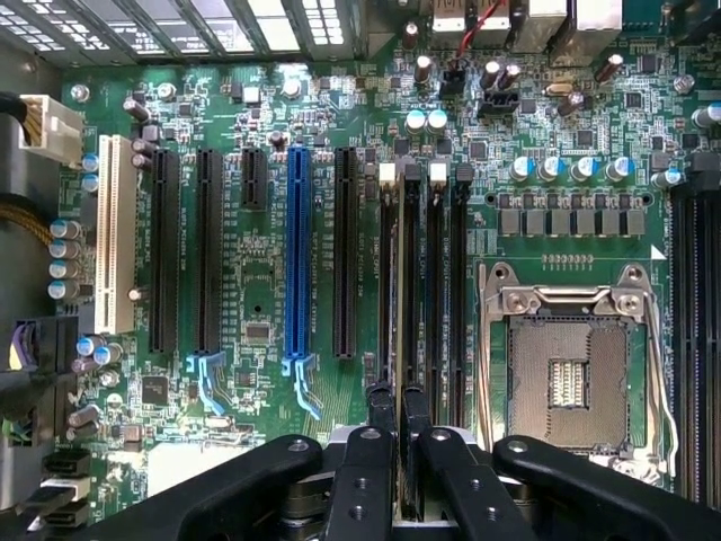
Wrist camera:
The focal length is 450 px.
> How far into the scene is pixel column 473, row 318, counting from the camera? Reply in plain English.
Roughly 0.191 metres.
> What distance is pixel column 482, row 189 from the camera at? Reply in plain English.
It's roughly 0.193 metres from the lens.
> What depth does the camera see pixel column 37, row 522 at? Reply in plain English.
The camera is 0.195 metres from pixel column 37, row 522.
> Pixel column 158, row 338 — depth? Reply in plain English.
0.192 metres.
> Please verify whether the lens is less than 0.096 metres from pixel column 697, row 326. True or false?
false
